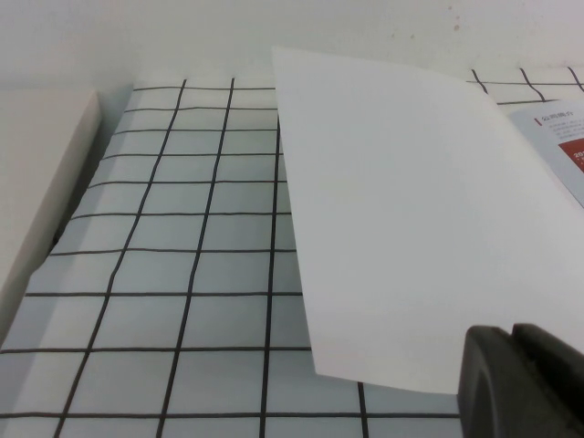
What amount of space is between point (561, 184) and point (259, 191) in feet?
0.72

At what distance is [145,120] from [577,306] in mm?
377

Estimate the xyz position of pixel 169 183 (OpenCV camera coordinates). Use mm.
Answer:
(-92, -33, 427)

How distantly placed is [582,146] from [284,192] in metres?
0.24

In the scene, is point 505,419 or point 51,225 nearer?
point 505,419

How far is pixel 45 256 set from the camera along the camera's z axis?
0.39 meters

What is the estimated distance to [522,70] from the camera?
0.57 m

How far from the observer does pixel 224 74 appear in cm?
55.7

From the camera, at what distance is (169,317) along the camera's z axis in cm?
32.2

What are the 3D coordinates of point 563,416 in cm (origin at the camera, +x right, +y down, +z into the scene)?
(3.8, 2.7, 7.7)

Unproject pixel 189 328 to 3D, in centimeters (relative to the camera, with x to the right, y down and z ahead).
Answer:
(-5.7, 5.8, 31.5)

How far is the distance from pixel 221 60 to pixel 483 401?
50.2cm

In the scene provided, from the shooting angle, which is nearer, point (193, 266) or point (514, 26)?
point (193, 266)

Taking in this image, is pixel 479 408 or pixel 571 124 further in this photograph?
pixel 571 124

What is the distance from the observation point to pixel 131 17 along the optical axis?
0.51m

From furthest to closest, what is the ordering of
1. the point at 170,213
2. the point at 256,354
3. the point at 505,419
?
the point at 170,213 > the point at 256,354 > the point at 505,419

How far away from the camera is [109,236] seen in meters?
0.38

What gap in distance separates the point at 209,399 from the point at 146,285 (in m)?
0.09

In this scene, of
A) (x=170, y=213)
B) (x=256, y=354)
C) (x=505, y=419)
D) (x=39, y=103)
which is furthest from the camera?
(x=39, y=103)

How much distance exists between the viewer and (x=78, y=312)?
326 mm

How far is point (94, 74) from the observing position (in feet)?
1.79

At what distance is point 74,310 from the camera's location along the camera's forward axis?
1.074ft

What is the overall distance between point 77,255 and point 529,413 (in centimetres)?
33.4
